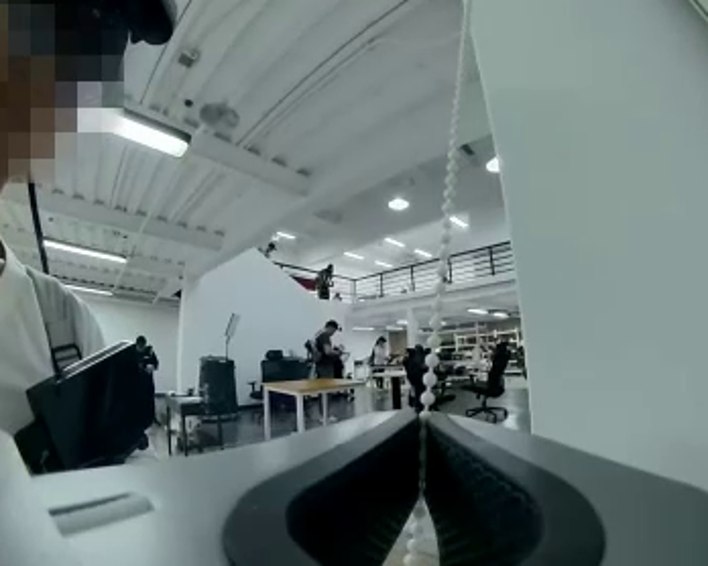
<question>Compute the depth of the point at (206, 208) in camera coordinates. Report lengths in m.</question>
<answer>3.04</answer>
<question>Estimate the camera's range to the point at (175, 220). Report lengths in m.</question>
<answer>3.29</answer>
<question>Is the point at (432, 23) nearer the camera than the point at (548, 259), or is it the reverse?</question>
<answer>point at (548, 259)</answer>
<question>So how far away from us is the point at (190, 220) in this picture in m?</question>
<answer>3.30</answer>
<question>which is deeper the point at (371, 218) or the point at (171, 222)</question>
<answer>point at (371, 218)</answer>
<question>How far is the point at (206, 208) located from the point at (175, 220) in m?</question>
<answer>0.55</answer>
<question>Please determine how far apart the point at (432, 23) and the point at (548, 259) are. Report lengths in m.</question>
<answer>1.52</answer>
